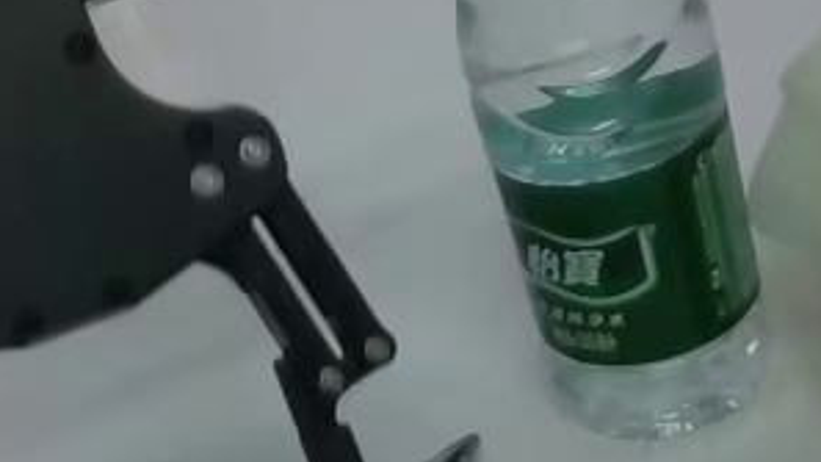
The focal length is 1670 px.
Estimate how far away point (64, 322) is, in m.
0.30
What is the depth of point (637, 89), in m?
0.38
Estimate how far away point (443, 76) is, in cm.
65.1
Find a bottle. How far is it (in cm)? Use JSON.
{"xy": [581, 6], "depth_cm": 37.1}
